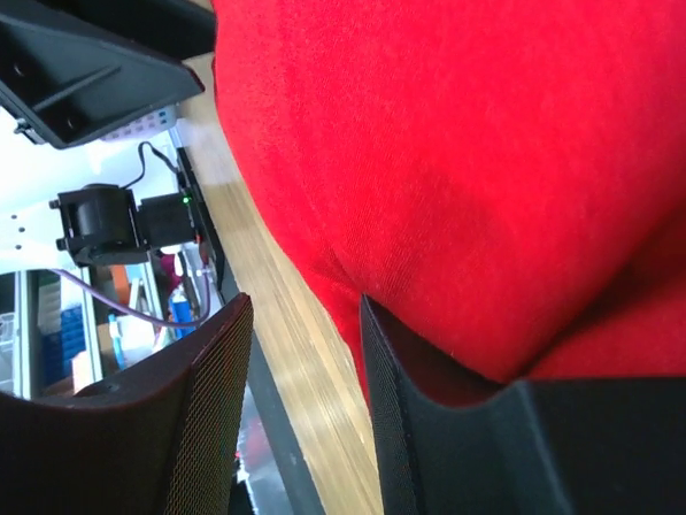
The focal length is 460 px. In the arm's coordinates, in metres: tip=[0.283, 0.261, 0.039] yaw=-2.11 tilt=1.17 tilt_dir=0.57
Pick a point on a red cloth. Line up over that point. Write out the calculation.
Red cloth: at (469, 136)
Where the gripper would land: (337, 292)
Error right in the image ~ 0.044 m
Error up in the image ~ 0.061 m
Image right, in the arm's axes = (cos(yaw), sin(yaw)) = (cos(-2.11), sin(-2.11)) = (-0.513, -0.858)
Image up, in the arm's axes = (-sin(yaw), cos(yaw)) = (0.858, -0.513)
Move = error right * image right + error up * image up = 0.044 * (-0.513, -0.858) + 0.061 * (0.858, -0.513) = (0.030, -0.069) m
New position = tip + move = (0.283, 0.261) + (0.030, -0.069) = (0.313, 0.192) m
Length of the move = sqrt(0.030**2 + (-0.069)**2) = 0.075 m
Lined up already (within 0.02 m)? 0.075 >= 0.02, so no
